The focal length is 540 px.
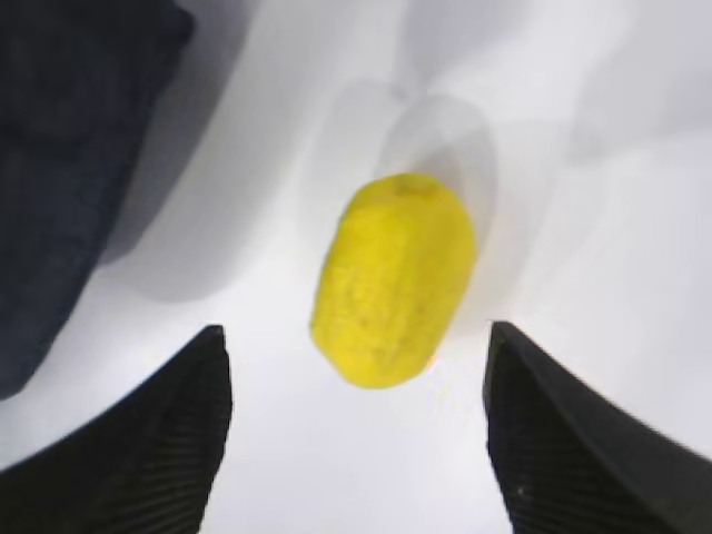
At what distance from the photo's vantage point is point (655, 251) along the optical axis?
0.178 meters

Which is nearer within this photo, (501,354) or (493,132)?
(501,354)

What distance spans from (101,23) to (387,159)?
0.127 m

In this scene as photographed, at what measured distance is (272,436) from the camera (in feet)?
1.009

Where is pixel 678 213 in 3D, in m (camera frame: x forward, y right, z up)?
(0.174, 0.101, 0.011)

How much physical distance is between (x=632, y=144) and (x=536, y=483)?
5.15 inches

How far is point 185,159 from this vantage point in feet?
1.067

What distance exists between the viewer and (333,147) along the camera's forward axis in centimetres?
25.4

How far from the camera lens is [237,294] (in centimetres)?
31.0

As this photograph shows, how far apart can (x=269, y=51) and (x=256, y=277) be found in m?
0.117

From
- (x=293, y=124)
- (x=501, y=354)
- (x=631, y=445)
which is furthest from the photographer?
(x=293, y=124)

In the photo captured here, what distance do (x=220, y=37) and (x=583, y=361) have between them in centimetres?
23.8

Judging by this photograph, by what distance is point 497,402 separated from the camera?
0.350 feet

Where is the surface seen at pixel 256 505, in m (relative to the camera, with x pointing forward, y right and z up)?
(0.322, -0.060, -0.152)

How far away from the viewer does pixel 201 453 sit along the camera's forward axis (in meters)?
0.100

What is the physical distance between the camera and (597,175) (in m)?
0.187

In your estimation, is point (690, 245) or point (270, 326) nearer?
point (690, 245)

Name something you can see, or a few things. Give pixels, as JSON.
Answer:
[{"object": "yellow lemon", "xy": [392, 279]}]
